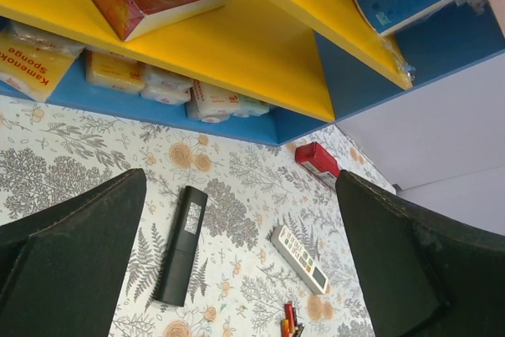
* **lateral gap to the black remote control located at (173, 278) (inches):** left by 3.4
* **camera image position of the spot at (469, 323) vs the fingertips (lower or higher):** lower
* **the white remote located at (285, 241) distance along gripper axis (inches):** 5.6
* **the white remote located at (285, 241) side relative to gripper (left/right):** right
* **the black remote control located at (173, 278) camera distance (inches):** 15.8
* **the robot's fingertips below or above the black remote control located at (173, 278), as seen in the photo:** above
